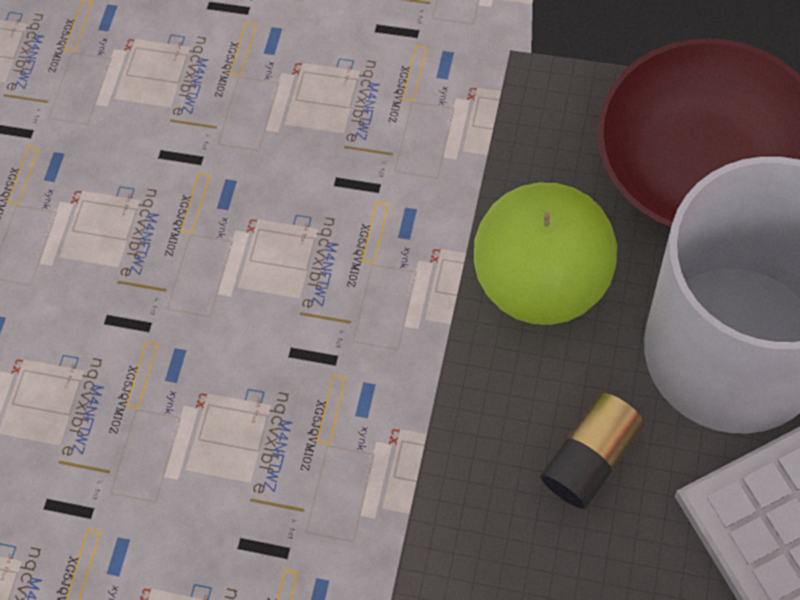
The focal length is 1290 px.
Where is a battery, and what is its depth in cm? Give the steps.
Position in the image: (592, 450)
Endpoints: (559, 497), (626, 403)
Size in the image = √((626 − 559)² + (497 − 403)²) = 115 px
Actual size ≈ 5.4 cm
Depth = focal length × actual size / size in the image = 1290 × 5.4 / 115 = 60.6 cm
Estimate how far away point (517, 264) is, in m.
0.602
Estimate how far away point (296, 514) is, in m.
1.573
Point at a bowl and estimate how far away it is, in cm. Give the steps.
Position in the image: (695, 119)
Endpoints: (605, 168), (793, 70)
Size in the image = √((793 − 605)² + (168 − 70)²) = 212 px
Actual size ≈ 11.2 cm
Depth = focal length × actual size / size in the image = 1290 × 11.2 / 212 = 68.2 cm
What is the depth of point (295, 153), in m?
1.774
